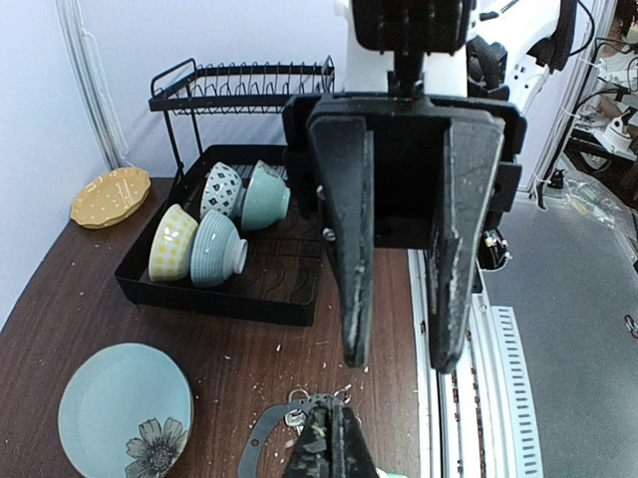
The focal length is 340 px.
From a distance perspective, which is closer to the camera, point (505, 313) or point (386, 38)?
point (386, 38)

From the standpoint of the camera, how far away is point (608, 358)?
1.284ft

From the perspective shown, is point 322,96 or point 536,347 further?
point 536,347

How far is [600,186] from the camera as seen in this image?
675 mm

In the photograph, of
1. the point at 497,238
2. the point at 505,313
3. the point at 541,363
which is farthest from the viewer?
the point at 497,238

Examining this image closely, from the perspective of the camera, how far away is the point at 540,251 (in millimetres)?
550

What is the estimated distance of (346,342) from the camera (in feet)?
0.28

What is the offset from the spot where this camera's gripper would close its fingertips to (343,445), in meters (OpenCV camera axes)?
(0.003, -0.006, -0.024)

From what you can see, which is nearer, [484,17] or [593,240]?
[484,17]

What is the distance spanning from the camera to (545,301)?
0.47m

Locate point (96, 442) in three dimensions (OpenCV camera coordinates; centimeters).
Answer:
(-28.6, 23.9, 29.7)

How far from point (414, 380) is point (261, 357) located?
7.76 inches

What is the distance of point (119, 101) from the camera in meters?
0.61

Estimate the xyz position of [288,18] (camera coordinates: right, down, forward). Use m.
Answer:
(-0.070, -0.405, 0.490)

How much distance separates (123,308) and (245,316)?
0.704 feet

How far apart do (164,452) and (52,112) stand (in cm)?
66.4

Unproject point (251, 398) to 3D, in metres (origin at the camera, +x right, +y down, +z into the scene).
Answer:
(-0.093, 0.181, 0.372)

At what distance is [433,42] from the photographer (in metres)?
0.08

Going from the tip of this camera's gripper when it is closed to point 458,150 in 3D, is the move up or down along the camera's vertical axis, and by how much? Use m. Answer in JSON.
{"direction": "up", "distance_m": 0.083}

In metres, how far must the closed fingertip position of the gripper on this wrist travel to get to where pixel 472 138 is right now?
0.10

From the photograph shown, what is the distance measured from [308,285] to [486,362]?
0.909 ft

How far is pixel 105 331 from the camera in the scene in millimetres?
417

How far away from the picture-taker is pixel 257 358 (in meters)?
0.41

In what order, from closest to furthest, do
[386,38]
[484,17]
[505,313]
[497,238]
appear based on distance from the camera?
[386,38] → [484,17] → [505,313] → [497,238]

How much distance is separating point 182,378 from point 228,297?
118mm

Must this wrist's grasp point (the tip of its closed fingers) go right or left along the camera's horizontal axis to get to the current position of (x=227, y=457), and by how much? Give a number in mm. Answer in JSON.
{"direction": "left", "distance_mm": 116}

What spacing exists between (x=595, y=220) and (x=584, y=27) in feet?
1.43
